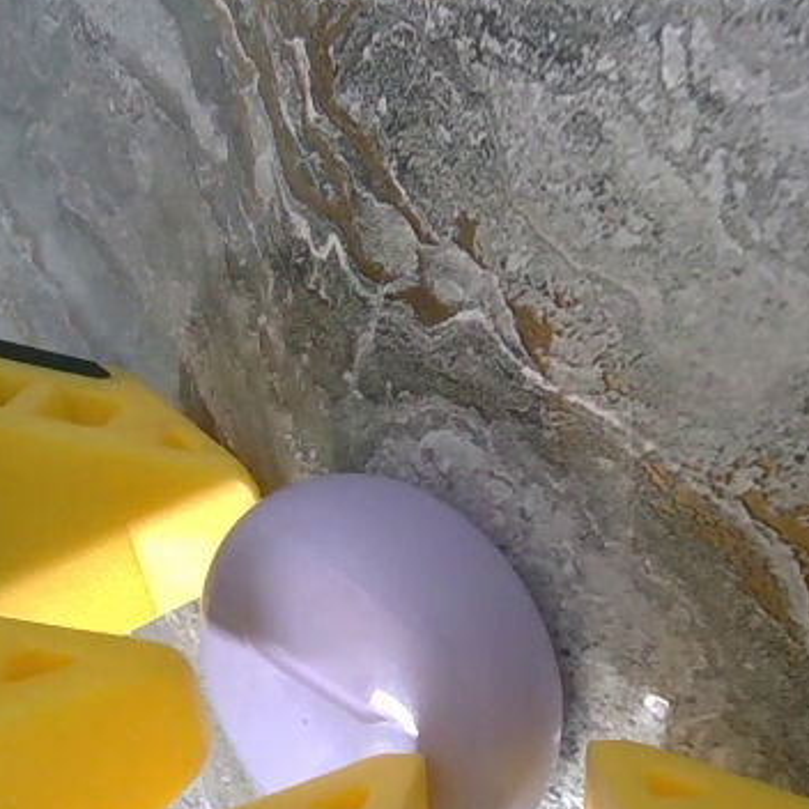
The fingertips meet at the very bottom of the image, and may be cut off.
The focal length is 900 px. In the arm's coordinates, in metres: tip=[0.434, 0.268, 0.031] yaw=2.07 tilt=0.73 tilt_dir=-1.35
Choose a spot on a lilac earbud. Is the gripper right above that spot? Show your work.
Lilac earbud: pixel (368, 628)
Going straight down, the gripper lands at: (507, 786)
Error right in the picture ≈ -0.014 m
Error up in the picture ≈ 0.016 m
Picture right, in the arm's axes = (cos(yaw), sin(yaw)) = (cos(2.07), sin(2.07)) = (-0.479, 0.878)
Picture up, in the arm's axes = (-sin(yaw), cos(yaw)) = (-0.878, -0.479)
Move = error right · picture right + error up · picture up = -0.014 · (-0.479, 0.878) + 0.016 · (-0.878, -0.479) = (-0.007, -0.020) m
Goal = tip + move = (0.434, 0.268) + (-0.007, -0.020) = (0.427, 0.248) m
Length of the move = √((-0.007)² + (-0.020)²) = 0.021 m
Lined up (within 0.02 m)? 0.021 ≥ 0.02, so no
